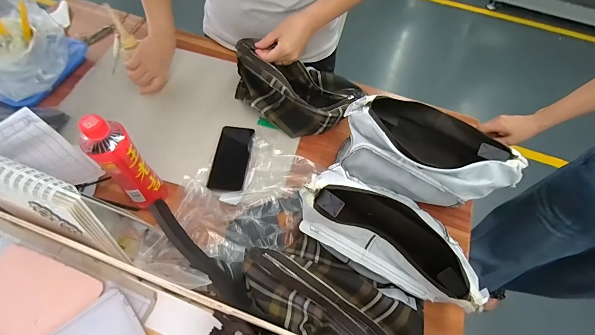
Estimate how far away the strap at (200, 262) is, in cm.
50.1
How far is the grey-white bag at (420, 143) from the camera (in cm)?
57.1
